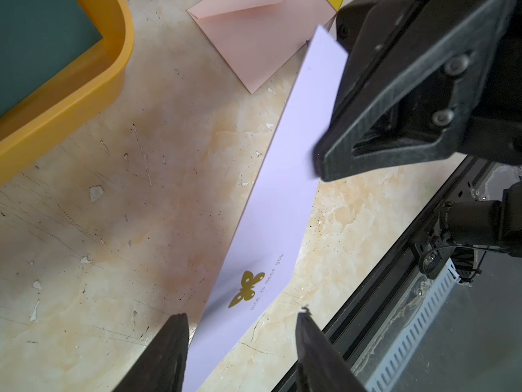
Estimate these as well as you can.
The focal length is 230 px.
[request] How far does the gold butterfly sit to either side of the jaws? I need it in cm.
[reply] 0.7 to the right
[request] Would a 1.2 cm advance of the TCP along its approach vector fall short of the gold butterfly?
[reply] yes
